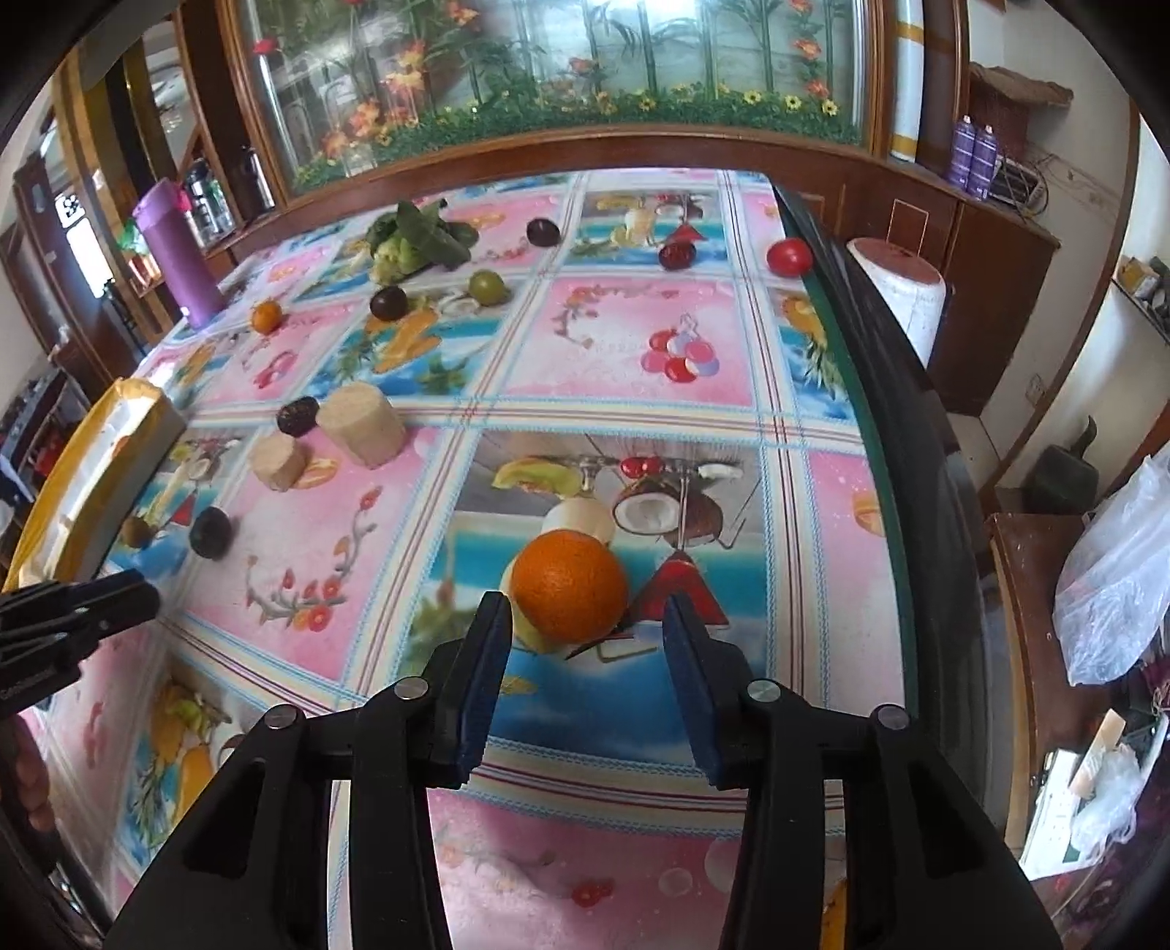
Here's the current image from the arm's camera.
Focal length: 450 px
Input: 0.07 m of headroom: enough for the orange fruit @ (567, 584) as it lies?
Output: yes
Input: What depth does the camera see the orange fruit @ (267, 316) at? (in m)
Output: 0.312
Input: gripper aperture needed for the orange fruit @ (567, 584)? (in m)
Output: 0.034
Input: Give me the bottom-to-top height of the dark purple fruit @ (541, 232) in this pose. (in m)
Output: 0.020
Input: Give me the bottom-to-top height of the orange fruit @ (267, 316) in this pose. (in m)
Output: 0.024
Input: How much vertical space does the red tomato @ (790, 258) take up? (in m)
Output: 0.025
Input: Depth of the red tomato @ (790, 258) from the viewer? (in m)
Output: 0.254
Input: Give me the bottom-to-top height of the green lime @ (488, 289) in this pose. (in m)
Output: 0.020
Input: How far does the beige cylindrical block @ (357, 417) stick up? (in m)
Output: 0.033
